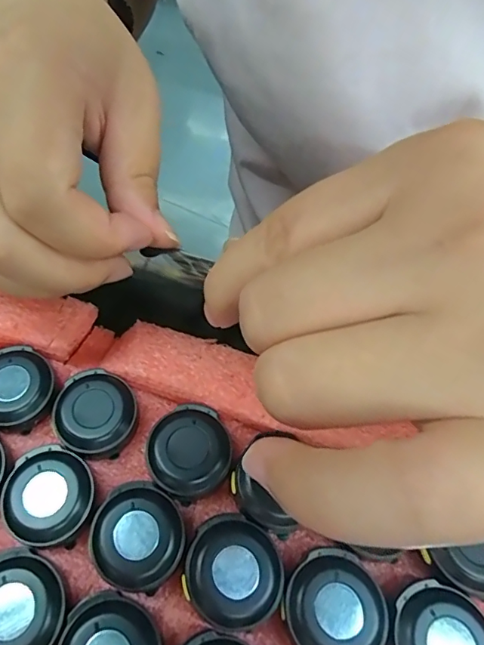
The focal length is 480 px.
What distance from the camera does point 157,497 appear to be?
0.521ft

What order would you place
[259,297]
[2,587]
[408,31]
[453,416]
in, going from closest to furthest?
[453,416] < [259,297] < [2,587] < [408,31]

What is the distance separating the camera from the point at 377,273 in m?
0.095

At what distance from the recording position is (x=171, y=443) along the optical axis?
0.544ft

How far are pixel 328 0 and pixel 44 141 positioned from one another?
11.2 centimetres

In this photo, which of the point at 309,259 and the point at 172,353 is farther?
the point at 172,353

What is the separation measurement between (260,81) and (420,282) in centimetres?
15.3

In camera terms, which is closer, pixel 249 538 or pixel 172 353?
pixel 249 538

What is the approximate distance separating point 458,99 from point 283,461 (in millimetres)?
140

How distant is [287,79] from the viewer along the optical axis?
0.628ft

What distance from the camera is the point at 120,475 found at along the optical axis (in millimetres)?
170

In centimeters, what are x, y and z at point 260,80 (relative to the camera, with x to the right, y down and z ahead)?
(0.8, -10.5, 20.5)

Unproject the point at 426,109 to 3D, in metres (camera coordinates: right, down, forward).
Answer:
(0.064, -0.074, 0.170)

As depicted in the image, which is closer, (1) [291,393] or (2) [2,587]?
(1) [291,393]

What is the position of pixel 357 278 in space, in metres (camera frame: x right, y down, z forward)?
(0.022, -0.009, 0.097)

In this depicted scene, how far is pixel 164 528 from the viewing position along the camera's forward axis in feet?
0.501

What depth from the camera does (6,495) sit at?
15.2cm

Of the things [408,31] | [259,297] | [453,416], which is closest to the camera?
[453,416]

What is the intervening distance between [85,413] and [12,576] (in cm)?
5.2

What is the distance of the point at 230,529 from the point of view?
0.155 m

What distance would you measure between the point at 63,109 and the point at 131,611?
0.481ft

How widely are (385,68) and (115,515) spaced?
0.176 m

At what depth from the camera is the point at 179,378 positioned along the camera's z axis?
17.4cm
